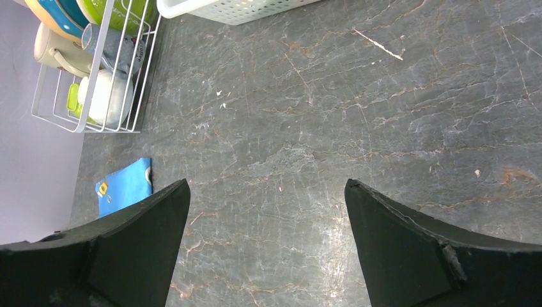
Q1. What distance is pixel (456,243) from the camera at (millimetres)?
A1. 65

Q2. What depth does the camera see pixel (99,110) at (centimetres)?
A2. 47.9

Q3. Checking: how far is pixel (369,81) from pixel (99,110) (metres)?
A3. 0.445

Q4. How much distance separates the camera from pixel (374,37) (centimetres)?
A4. 28.4

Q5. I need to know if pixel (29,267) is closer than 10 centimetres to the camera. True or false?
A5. true

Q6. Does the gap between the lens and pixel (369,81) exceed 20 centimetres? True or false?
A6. true

